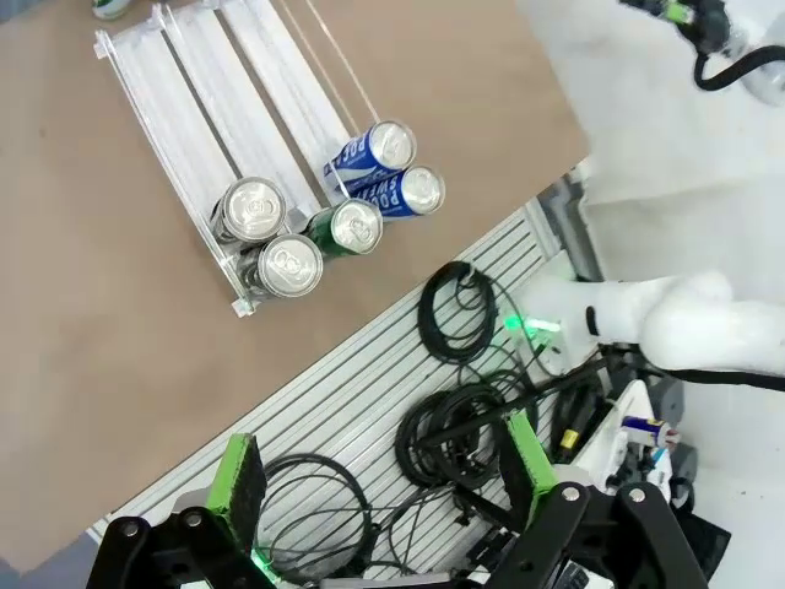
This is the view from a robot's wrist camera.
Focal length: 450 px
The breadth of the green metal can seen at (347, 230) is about 2in.
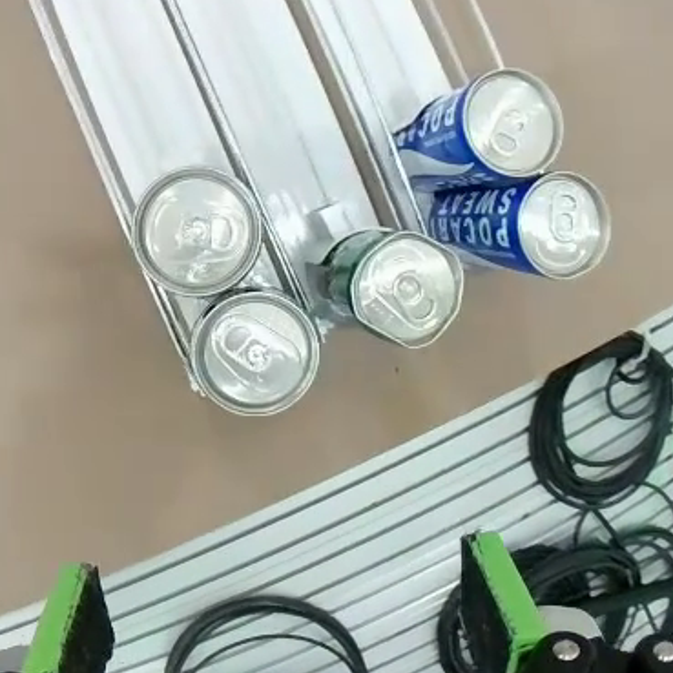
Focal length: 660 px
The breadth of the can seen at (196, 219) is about 2in.
